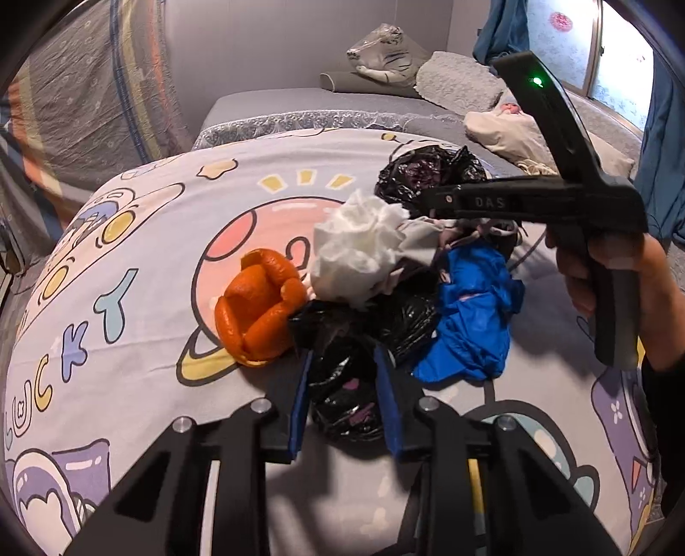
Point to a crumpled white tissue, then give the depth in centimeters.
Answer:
(360, 248), 11.7 centimeters

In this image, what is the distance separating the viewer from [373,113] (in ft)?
3.33

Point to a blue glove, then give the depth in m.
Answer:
(471, 317), 0.141 m

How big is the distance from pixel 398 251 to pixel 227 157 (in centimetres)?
29.3

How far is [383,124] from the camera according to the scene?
1039 mm

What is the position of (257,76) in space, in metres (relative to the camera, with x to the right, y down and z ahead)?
(-0.609, -1.528, 1.332)

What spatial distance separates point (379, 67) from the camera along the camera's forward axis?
1.36m

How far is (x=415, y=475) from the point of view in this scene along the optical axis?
0.344ft

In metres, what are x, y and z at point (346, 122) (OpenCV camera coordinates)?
(0.017, -0.745, 0.991)

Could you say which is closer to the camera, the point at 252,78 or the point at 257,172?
the point at 257,172

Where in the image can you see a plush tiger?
(381,51)

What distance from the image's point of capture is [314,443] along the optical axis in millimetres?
115

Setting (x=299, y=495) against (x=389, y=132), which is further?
(x=389, y=132)

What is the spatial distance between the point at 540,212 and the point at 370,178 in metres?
0.20

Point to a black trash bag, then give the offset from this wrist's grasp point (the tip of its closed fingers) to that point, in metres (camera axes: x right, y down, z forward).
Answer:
(364, 342), offset (0.010, -0.012, -0.014)

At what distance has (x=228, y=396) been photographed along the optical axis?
12.5cm

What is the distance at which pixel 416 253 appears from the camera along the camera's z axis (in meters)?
0.14

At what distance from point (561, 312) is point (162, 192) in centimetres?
43.4

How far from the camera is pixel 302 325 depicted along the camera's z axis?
0.414 feet

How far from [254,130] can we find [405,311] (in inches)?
42.08

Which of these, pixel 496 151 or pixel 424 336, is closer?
pixel 424 336

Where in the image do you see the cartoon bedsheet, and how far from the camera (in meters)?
(149, 240), 0.197 meters
